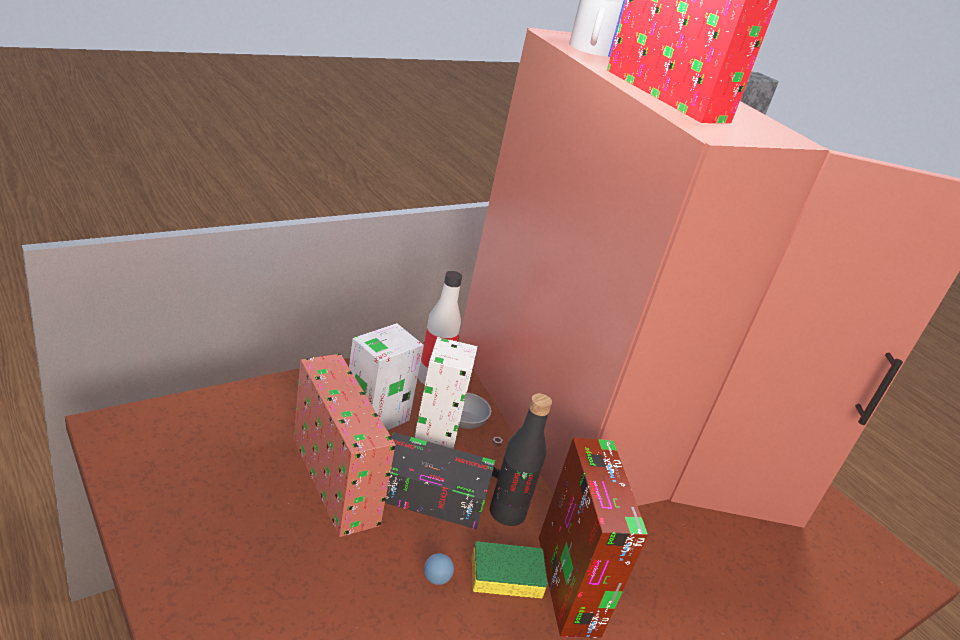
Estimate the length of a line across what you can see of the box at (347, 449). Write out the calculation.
Actual size ~ 26.8 cm
Opposite edges: (305, 359), (381, 520)
Size in the image = sqrt((381 - 305)**2 + (520 - 359)**2) = 178 px
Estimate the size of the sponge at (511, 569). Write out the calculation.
Actual size ~ 10.7 cm
Opposite edges: (472, 566), (545, 573)
Size in the image = sqrt((545 - 472)**2 + (573 - 566)**2) = 73 px
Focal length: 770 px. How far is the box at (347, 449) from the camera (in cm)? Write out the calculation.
Distance from the camera = focal length * actual size / size in the image = 770 * 26.8 / 178 = 115.9 cm
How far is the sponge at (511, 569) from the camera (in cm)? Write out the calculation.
Distance from the camera = focal length * actual size / size in the image = 770 * 10.7 / 73 = 112.9 cm
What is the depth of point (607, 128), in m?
1.085
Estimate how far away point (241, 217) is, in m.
3.325
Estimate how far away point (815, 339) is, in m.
1.137
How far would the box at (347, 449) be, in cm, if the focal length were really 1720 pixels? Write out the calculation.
Distance from the camera = focal length * actual size / size in the image = 1720 * 26.8 / 178 = 259.0 cm
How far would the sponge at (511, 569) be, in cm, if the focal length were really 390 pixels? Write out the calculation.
Distance from the camera = focal length * actual size / size in the image = 390 * 10.7 / 73 = 57.2 cm
